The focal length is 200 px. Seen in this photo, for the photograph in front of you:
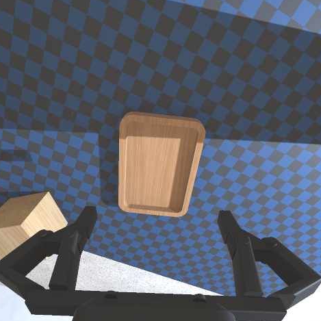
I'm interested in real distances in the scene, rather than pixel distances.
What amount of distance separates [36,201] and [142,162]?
121mm

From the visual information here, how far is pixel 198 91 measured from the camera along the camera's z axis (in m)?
0.17

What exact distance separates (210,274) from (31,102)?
12.12 inches

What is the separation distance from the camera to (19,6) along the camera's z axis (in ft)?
0.46

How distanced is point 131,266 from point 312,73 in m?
0.30

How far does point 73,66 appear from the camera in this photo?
0.16 metres

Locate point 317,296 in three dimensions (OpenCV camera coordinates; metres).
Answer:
(0.241, 0.209, 0.310)

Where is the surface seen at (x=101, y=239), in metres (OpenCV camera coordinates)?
(-0.077, 0.103, 0.256)

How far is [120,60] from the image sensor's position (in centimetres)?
15.6

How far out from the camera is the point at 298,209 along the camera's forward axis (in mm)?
227

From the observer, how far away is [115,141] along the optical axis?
0.19m

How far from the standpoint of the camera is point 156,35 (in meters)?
0.15

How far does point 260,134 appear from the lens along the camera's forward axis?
18.5 cm

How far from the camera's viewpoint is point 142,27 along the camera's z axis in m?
0.15

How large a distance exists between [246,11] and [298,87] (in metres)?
0.07

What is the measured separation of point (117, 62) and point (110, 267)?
268 mm

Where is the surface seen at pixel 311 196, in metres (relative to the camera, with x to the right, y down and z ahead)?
(0.164, 0.039, 0.218)

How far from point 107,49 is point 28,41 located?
0.200ft
